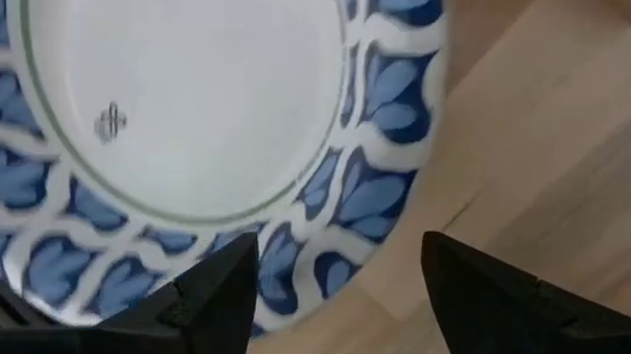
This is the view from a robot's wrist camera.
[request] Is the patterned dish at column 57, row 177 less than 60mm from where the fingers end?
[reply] no
